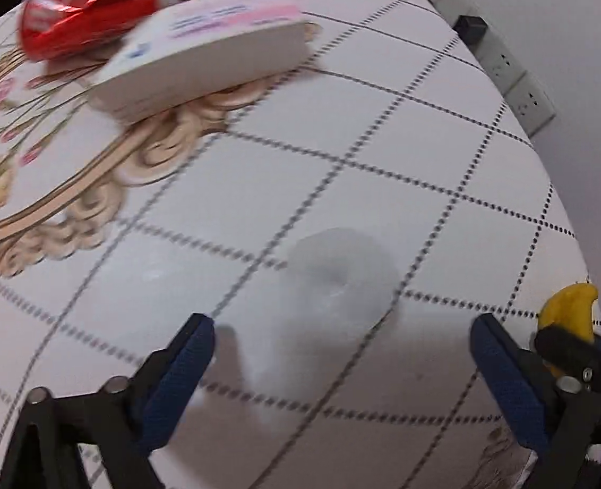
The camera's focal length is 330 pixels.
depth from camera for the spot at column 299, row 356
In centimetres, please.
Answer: 13.3 centimetres.
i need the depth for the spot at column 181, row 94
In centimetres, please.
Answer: 14.7 centimetres.
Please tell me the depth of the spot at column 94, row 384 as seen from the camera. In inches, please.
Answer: 4.7 inches.
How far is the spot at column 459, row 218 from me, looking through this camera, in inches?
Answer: 6.2 inches.
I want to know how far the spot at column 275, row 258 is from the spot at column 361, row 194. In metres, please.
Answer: 0.052 metres.
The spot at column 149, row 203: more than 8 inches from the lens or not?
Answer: No.
